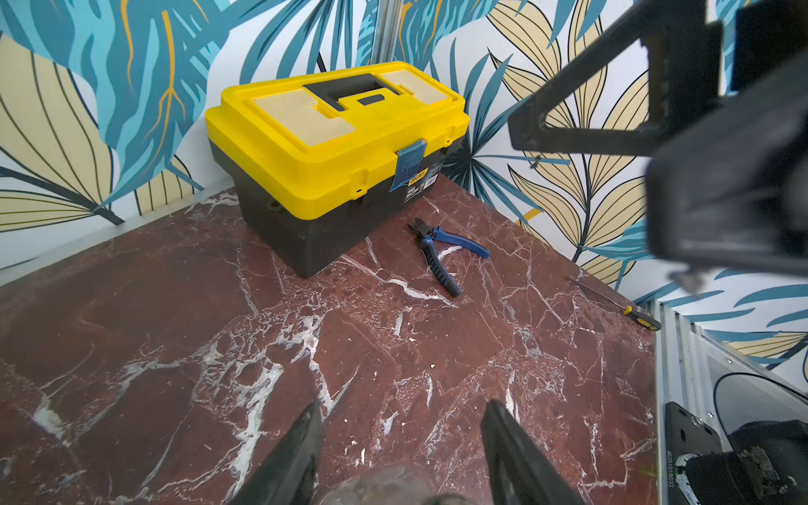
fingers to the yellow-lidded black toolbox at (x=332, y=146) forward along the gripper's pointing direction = 0.244 m.
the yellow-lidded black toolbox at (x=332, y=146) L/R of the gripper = Left.
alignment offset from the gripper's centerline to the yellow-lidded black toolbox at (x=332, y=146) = Left by 0.072 m, up by 0.047 m.
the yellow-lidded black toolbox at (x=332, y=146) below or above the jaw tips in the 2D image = Above.
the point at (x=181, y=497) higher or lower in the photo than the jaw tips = Lower.
